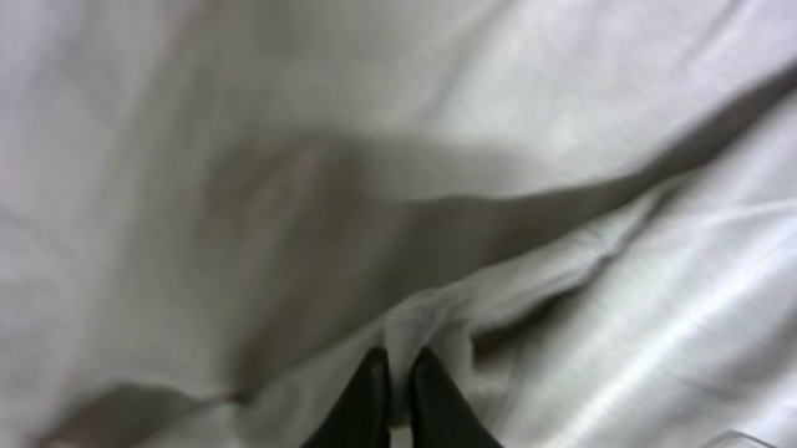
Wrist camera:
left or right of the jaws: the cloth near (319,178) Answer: left
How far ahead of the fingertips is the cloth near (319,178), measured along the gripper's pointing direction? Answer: approximately 5.1 centimetres
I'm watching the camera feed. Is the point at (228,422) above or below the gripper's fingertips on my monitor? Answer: below
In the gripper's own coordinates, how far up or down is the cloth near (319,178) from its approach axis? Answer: up by 2.8 centimetres
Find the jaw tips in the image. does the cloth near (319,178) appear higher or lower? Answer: higher
